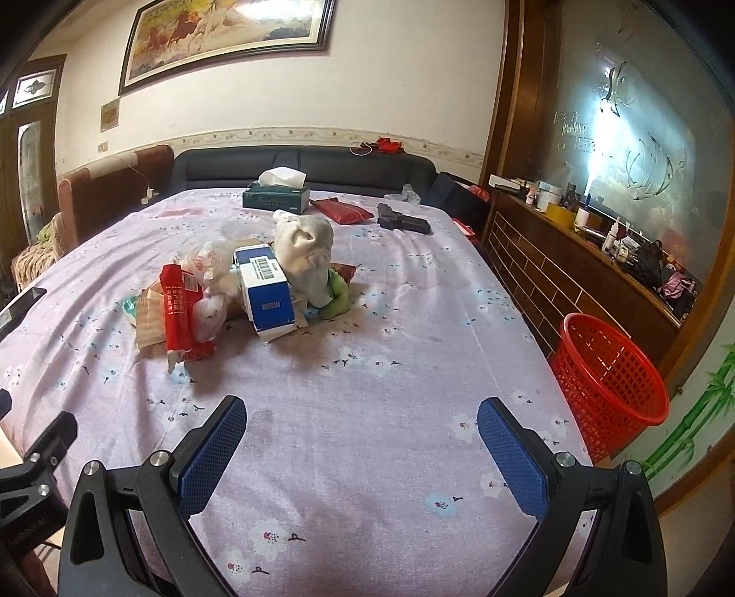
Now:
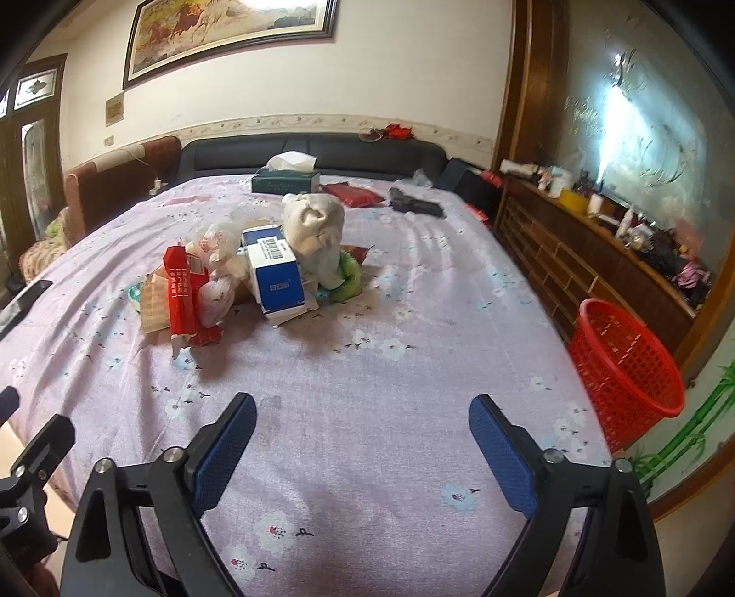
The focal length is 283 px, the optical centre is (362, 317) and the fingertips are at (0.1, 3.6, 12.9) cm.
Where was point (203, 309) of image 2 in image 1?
[197, 325]
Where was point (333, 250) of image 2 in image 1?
[322, 269]
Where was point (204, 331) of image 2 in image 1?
[198, 347]
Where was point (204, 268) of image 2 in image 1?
[197, 285]
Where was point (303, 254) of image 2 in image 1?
[294, 274]
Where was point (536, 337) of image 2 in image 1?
[519, 352]
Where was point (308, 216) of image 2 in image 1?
[299, 237]
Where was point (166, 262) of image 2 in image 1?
[162, 280]
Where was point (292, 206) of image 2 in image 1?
[283, 228]
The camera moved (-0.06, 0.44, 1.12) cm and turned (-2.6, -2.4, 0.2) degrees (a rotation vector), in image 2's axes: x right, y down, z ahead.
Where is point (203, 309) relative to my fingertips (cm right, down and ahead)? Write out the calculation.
Match in image 1: (197, 325)
Lens distortion: too large to triangulate
Estimated depth ≈ 19.7 cm
Right of the camera ≈ -12.5 cm
Down from the camera ≈ -0.6 cm
From the fingertips = (right, down, depth) − fingertips = (-12.5, -0.6, 19.7) − (0.1, 3.6, 12.9) = (-12.6, -4.2, 6.8) cm
Between the fingers? no
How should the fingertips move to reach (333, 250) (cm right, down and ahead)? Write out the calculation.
Match in image 1: (322, 269)
Lens distortion: small
Corrected for the turn = (322, 269) rotated by (2.6, 2.4, -0.2) degrees = (334, 256)
Shift in y = 256 − 250 = 6 px, too small to triangulate
Estimated depth ≈ 25.4 cm
Right of the camera ≈ -2.6 cm
Down from the camera ≈ -6.2 cm
From the fingertips = (right, down, depth) − fingertips = (-2.6, -6.2, 25.4) − (0.1, 3.6, 12.9) = (-2.7, -9.8, 12.5) cm
Between the fingers? no
